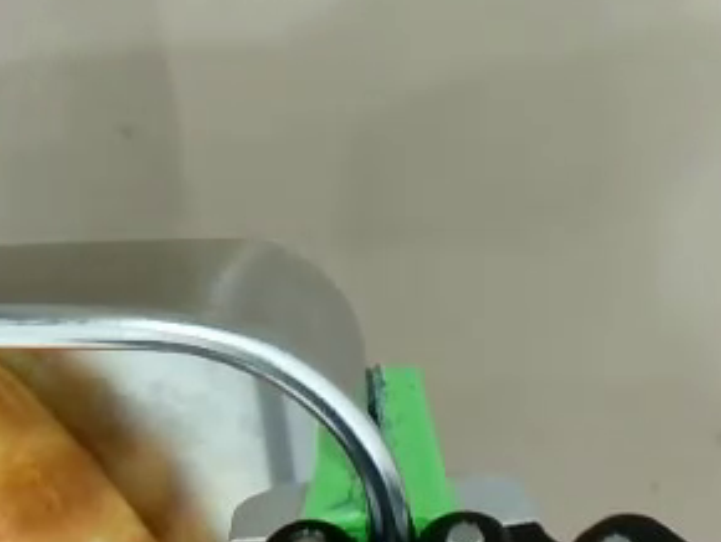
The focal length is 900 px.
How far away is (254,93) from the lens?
0.784ft

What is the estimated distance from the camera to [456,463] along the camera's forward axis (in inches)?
10.33

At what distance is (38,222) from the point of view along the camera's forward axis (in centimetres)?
25.5

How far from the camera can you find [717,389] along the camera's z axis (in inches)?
9.84

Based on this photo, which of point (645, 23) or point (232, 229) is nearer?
point (645, 23)

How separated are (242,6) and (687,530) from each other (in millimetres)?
205

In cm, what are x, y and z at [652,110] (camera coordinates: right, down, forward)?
(7.8, -4.3, 23.1)

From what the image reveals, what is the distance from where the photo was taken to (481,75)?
23.2 cm

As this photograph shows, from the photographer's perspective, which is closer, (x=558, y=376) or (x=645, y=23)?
(x=645, y=23)

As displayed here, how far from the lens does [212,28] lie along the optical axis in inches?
9.26

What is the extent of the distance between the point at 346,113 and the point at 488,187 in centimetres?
4.3

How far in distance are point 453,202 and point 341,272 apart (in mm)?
37

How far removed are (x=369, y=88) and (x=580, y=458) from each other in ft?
0.407

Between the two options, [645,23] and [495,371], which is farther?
[495,371]

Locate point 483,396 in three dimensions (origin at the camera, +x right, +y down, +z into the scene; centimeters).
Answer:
(3.5, 3.6, 25.6)

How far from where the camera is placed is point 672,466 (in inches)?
10.14

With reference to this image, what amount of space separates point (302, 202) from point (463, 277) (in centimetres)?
4.9

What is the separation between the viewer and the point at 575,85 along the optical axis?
23.1 centimetres

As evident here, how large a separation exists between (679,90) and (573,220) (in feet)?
0.150

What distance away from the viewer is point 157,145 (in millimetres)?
246

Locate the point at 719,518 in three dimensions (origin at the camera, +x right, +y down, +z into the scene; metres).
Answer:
(0.112, 0.079, 0.261)
